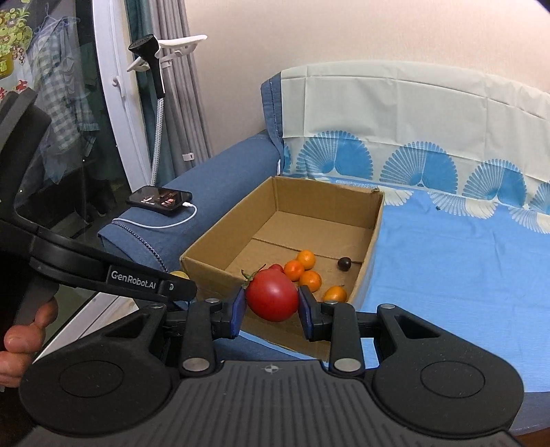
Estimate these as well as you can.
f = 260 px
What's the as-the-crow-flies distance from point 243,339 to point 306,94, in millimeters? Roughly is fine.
Taking depth into account, point 243,339 and point 306,94 are 764 mm apart.
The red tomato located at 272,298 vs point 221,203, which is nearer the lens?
Between the red tomato located at 272,298 and point 221,203, the one closer to the camera is the red tomato located at 272,298.
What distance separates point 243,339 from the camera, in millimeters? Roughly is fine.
The z-distance from the camera to point 243,339 is 420 mm.
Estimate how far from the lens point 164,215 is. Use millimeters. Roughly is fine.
In camera coordinates, point 164,215 has a depth of 490 mm.
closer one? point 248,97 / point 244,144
Between point 248,97 and point 244,144, the one more in the foreground is point 244,144.
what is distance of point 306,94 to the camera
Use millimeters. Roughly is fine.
The estimated depth of point 306,94 from the camera is 784 mm.
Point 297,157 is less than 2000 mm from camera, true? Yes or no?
yes
